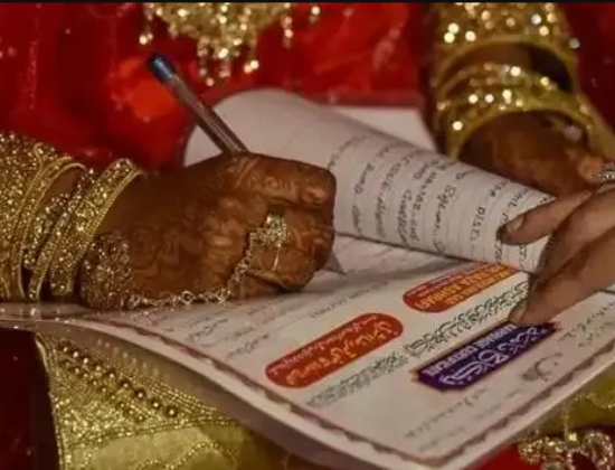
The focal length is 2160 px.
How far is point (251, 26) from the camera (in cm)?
117.8
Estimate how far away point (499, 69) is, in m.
1.166
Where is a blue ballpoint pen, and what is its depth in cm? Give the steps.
Pixel: (208, 119)
Endpoints: (150, 56), (342, 273)
Size in the image = sqrt((342 - 150)^2 + (273 - 56)^2) = 290 px
Real size ≈ 13.5 cm
Depth = focal length * real size / size in the image = 2160 * 13.5 / 290 = 100.6 cm
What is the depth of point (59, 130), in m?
1.159
